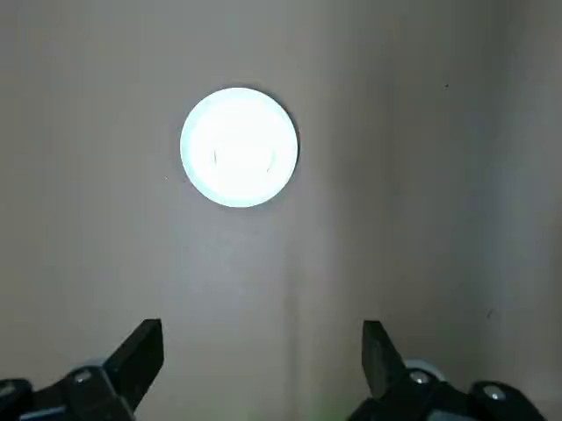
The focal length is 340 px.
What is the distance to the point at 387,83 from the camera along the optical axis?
531 mm

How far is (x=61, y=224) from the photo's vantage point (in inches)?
22.83

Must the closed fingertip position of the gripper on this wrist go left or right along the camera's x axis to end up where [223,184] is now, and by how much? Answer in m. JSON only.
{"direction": "left", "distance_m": 0.088}

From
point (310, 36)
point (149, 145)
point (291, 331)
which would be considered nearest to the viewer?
point (310, 36)

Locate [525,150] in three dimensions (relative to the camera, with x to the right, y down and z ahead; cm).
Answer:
(39.2, -10.5, 54.4)

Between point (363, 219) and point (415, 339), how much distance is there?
0.242 meters

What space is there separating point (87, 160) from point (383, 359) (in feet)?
1.939

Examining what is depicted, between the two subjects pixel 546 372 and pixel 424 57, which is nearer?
pixel 424 57

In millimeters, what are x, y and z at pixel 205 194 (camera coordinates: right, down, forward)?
(-126, -34, 554)

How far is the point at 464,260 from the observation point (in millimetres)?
579

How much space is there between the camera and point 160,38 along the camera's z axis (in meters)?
0.525

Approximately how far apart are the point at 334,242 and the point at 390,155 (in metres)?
0.169

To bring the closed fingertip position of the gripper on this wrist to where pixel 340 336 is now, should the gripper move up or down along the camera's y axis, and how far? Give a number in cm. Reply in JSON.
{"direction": "down", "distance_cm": 16.6}

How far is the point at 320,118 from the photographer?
54.2cm

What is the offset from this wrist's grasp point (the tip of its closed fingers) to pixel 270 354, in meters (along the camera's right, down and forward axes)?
(-0.014, 0.202, 0.459)

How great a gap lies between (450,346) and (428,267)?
15.8cm

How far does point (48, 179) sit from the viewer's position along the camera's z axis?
0.567 meters

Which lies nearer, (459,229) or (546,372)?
(459,229)

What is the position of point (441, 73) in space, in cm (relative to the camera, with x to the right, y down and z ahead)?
(24.7, -22.2, 52.6)

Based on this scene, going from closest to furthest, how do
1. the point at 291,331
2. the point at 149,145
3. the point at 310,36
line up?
the point at 310,36
the point at 149,145
the point at 291,331

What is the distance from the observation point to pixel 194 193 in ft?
1.862

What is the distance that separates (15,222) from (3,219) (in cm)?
2.0

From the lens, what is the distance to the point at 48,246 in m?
0.587

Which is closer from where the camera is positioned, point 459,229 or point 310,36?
point 310,36

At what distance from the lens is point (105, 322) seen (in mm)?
610

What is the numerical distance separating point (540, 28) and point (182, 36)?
0.545 m

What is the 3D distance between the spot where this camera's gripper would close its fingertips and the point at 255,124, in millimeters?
431
